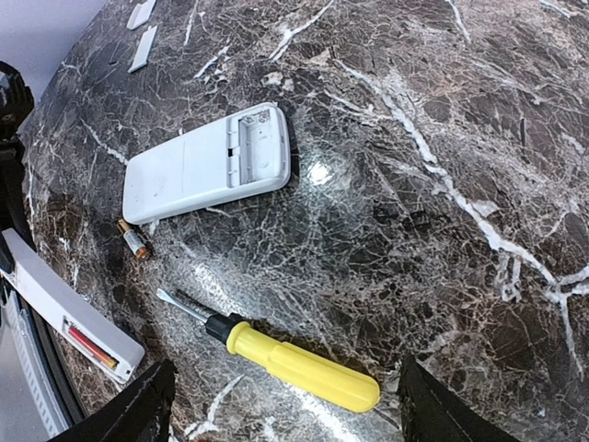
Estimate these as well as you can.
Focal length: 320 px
Prompt: Determine whether the spot at (219, 377) or the spot at (408, 234) is closer to the camera. Return JSON.
Response: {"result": "spot at (408, 234)"}

Prompt: Determine whether the spot at (194, 317) or the spot at (525, 200) is closer to the camera. Return JSON.
Response: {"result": "spot at (525, 200)"}

Prompt: Depth of the spot at (537, 152) from the viewer (inches)? Return JSON.
Response: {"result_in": 5}

Prompt: Range to the spot at (449, 205) (inches)? Return JSON.
Response: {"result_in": 6}

